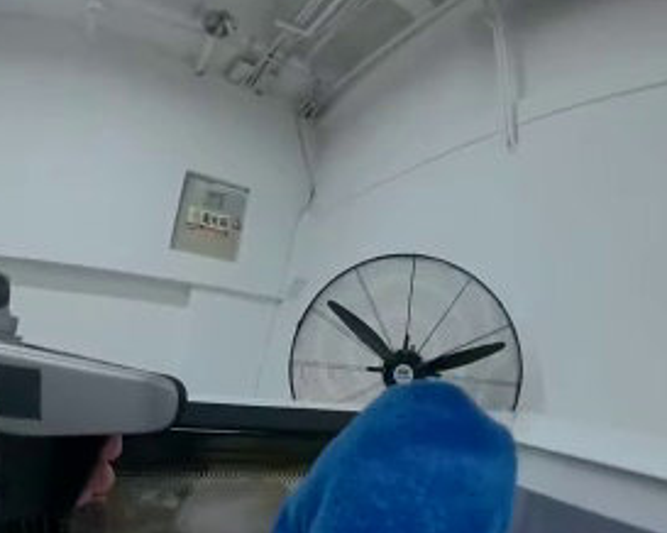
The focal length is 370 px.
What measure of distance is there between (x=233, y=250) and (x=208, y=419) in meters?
2.520

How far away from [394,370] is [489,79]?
1.454 m

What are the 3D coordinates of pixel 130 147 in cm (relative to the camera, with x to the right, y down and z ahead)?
(-131.4, -83.3, 243.6)

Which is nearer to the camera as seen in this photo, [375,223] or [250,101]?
[375,223]

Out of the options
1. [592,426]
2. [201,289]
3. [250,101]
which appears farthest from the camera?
[250,101]

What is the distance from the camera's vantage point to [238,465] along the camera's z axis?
26.8 cm

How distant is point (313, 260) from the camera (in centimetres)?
270.1

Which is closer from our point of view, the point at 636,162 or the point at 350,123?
the point at 636,162

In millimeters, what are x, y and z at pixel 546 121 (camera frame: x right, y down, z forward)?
(799, -621, 1373)

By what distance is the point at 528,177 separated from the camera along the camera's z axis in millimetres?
1374

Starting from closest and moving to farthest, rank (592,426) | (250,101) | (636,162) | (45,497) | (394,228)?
(45,497) → (592,426) → (636,162) → (394,228) → (250,101)

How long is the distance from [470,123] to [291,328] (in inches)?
66.42

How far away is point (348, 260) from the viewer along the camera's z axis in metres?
2.326

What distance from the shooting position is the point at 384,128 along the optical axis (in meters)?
2.353

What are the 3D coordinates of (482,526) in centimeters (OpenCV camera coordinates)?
(3.6, 6.1, 6.9)

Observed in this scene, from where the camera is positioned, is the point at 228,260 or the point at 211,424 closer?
the point at 211,424

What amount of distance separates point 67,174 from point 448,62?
2281 millimetres

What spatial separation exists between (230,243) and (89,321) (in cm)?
106.5

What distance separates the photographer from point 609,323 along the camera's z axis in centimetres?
95.1

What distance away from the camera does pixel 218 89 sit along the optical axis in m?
2.813

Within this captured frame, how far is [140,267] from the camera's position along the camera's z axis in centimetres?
236.1

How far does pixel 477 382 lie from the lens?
1075mm

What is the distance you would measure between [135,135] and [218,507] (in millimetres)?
2740
